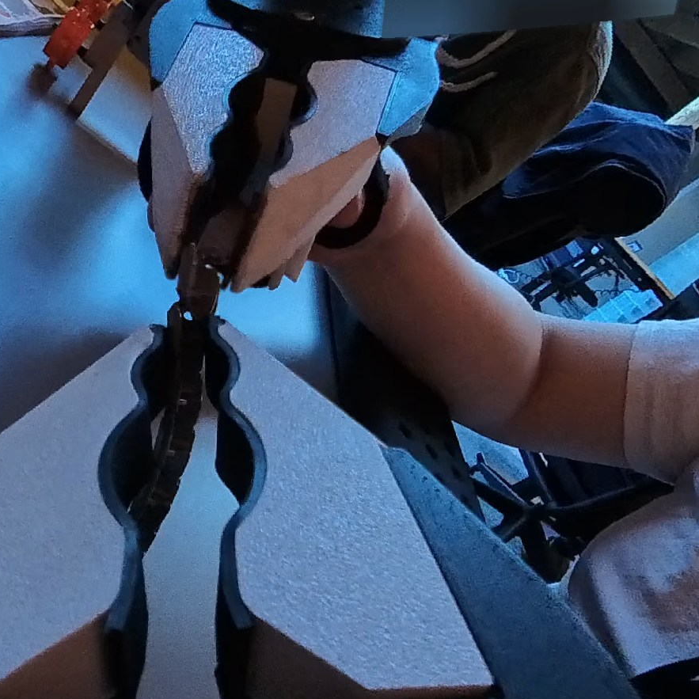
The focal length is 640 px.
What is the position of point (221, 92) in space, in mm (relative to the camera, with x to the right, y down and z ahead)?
(-38, -72, 180)

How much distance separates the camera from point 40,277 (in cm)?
23.2

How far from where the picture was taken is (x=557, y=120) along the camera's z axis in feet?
3.803

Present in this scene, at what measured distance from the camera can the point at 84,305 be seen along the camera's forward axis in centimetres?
24.3

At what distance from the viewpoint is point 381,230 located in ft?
1.146

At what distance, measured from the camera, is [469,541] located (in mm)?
85

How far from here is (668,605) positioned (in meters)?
0.398

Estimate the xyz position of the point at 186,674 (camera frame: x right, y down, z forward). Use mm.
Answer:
(-48, 95, 175)

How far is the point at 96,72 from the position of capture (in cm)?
35.3

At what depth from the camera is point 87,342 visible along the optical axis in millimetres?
231

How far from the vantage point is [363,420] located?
0.349 m
